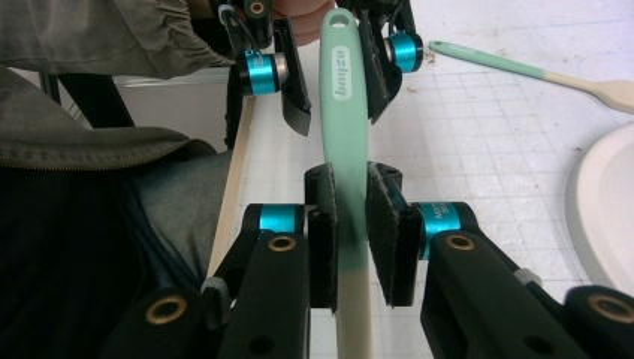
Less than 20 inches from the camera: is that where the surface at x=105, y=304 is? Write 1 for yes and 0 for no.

1

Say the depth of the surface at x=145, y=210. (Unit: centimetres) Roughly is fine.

35 centimetres

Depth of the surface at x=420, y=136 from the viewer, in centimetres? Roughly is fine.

26 centimetres

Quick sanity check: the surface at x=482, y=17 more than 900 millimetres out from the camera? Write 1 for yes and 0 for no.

0

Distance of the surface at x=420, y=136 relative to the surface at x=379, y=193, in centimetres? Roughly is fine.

19 centimetres

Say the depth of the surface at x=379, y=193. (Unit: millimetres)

87 millimetres

